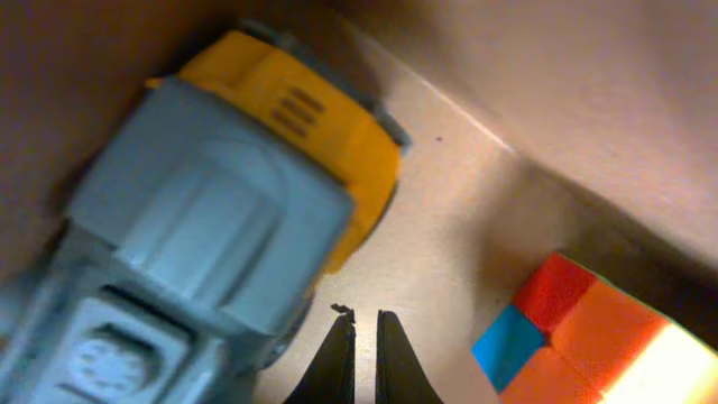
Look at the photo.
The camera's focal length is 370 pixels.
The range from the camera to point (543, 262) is 137 mm.
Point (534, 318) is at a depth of 127 mm.
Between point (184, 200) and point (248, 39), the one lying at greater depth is point (248, 39).
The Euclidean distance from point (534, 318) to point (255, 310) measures 104 mm.
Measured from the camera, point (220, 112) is 63 mm away.
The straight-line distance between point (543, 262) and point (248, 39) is 125 mm.
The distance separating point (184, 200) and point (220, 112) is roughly 16 mm.
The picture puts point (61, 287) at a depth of 62 mm.
